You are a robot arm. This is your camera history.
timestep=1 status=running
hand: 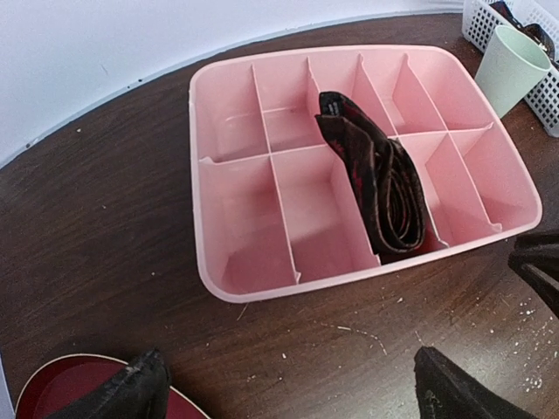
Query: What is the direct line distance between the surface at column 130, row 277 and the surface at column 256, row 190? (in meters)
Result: approximately 0.16 meters
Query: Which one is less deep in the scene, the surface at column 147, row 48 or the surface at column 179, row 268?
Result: the surface at column 179, row 268
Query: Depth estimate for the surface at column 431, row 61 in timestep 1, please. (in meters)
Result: approximately 0.30 meters
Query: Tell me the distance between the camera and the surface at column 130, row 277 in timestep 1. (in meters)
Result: approximately 0.27 meters
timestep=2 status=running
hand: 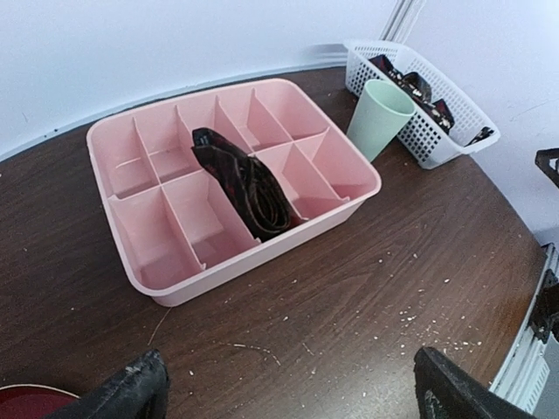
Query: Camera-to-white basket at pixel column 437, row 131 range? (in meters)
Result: approximately 0.44 meters
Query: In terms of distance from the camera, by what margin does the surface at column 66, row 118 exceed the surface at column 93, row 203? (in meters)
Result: approximately 0.06 meters
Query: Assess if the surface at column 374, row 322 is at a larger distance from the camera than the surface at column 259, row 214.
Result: yes
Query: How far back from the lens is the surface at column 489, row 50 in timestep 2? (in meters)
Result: approximately 0.52 meters
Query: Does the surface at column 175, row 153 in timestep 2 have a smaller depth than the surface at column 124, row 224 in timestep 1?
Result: no
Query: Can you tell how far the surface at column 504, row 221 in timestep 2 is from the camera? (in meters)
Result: approximately 0.53 meters
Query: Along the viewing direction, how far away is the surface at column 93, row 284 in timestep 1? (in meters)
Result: approximately 0.27 meters
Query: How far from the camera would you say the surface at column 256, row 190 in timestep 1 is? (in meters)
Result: approximately 0.29 meters
